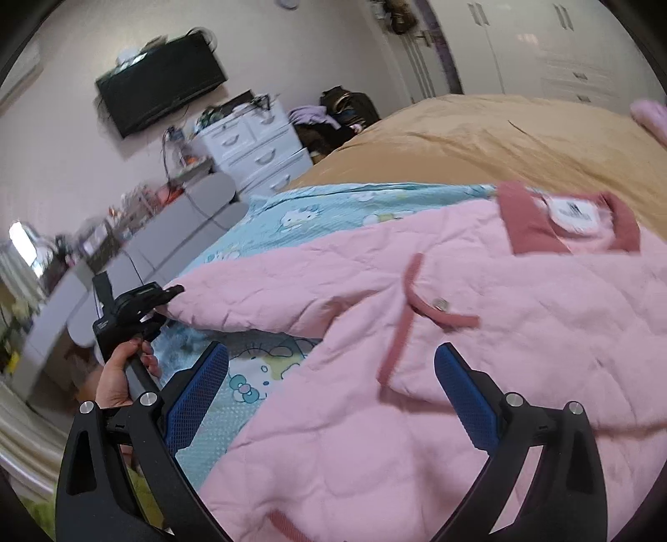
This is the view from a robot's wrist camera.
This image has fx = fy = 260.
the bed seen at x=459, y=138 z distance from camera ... 57 cm
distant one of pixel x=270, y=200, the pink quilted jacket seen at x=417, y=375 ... pixel x=270, y=200
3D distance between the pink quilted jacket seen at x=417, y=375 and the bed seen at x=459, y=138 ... 67 cm
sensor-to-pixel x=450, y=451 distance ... 14 cm
